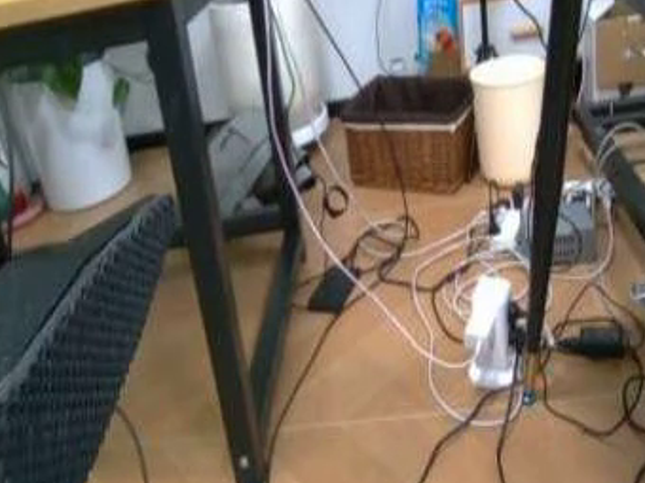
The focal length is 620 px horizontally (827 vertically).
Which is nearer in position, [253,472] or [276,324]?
[253,472]

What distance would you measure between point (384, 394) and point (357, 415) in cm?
7.1

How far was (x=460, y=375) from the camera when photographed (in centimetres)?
132.0

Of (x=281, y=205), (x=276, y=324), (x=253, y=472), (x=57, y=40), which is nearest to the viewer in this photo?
(x=57, y=40)

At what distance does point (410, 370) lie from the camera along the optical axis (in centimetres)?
137.0

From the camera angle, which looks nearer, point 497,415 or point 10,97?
point 497,415

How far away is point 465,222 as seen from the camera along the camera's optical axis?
181.9 centimetres

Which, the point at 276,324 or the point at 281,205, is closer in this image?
the point at 276,324

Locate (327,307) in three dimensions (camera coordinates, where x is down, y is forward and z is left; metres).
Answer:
(0.130, 1.612, -0.020)

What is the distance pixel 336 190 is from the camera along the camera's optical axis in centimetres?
215.7

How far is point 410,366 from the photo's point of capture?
1.377 metres

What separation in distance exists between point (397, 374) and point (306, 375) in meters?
0.212

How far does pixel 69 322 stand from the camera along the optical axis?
9.5 centimetres

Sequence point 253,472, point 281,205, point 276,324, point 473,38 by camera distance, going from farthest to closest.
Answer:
point 473,38 → point 281,205 → point 276,324 → point 253,472

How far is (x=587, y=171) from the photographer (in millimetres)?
1915

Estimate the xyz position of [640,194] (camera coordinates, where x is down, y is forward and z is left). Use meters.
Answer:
(-0.085, 1.442, -0.780)

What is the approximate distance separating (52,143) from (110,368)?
98.76 inches

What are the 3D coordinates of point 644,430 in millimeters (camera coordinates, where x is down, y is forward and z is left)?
(265, 1103, -599)

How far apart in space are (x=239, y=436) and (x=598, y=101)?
5.229 feet

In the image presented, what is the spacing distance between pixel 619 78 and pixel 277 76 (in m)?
1.205

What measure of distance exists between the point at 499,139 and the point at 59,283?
6.217 feet

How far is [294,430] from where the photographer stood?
1.302 metres

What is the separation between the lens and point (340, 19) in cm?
261.8
